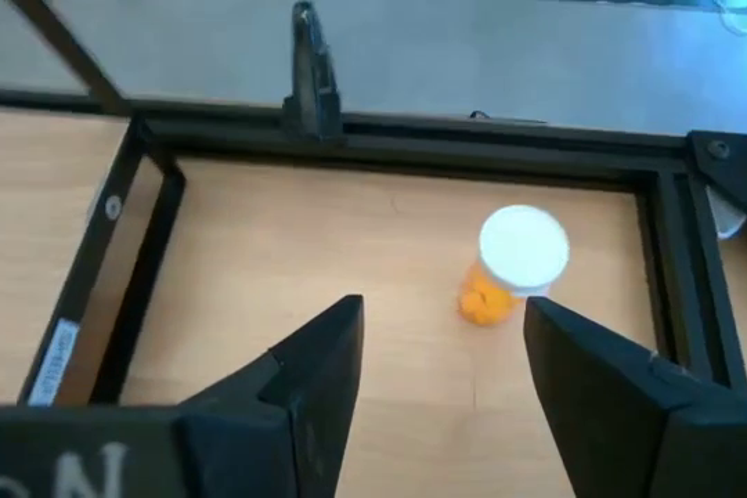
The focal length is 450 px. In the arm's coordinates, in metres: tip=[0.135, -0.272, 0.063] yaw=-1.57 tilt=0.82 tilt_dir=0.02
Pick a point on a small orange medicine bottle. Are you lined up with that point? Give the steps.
Small orange medicine bottle: pixel (511, 266)
Going straight down, the gripper lands at: (433, 378)
Error right in the image ≈ 0.020 m
Error up in the image ≈ 0.021 m
Image right, in the arm's axes = (cos(yaw), sin(yaw)) = (cos(-1.57), sin(-1.57)) = (0.001, -1.000)
Image up, in the arm's axes = (-sin(yaw), cos(yaw)) = (1.000, 0.001)
Move = error right × image right + error up × image up = 0.020 × (0.001, -1.000) + 0.021 × (1.000, 0.001) = (0.021, -0.020) m
Goal = tip + move = (0.135, -0.272) + (0.021, -0.020) = (0.156, -0.292) m
Length of the move = √(0.021² + (-0.020)²) = 0.029 m
Lined up (within 0.02 m)? 0.029 ≥ 0.02, so no
